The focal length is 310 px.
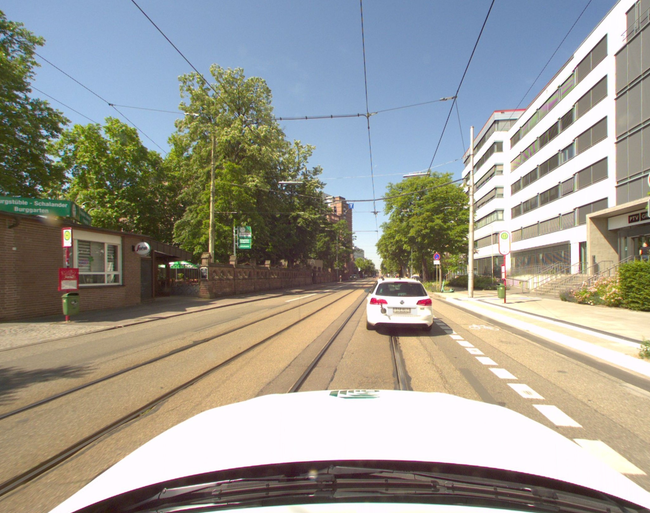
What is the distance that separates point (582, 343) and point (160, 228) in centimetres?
5466

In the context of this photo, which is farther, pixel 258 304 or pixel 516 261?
pixel 516 261

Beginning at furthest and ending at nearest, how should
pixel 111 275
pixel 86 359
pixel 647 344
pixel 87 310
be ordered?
1. pixel 111 275
2. pixel 87 310
3. pixel 86 359
4. pixel 647 344

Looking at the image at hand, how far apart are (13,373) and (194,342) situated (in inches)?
112

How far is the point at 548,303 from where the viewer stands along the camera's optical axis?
1360 centimetres

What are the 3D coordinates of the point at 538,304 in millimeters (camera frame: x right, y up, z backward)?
(9999, -2221, -13380)

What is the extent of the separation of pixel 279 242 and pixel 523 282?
26827mm

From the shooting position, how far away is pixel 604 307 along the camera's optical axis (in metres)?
11.5

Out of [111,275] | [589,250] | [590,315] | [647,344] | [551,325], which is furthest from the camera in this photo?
[589,250]

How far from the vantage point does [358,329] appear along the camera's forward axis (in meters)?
8.35

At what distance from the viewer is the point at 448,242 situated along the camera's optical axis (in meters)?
26.7

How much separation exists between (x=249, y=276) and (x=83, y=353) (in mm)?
19526

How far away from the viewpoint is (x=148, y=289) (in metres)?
16.8

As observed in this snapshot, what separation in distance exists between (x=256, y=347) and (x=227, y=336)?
1.62 m

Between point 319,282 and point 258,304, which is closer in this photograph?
point 258,304

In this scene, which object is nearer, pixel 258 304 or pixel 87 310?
pixel 87 310

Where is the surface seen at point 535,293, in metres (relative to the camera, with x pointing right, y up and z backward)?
(14.65, -2.57, -19.95)

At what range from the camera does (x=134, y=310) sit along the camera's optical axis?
44.7ft

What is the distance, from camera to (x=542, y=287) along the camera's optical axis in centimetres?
2026

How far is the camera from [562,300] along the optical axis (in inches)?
573

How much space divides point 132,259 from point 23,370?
36.2 feet

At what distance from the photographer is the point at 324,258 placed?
67641 millimetres

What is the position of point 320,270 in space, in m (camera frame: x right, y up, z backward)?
(-0.51, -2.63, -54.15)
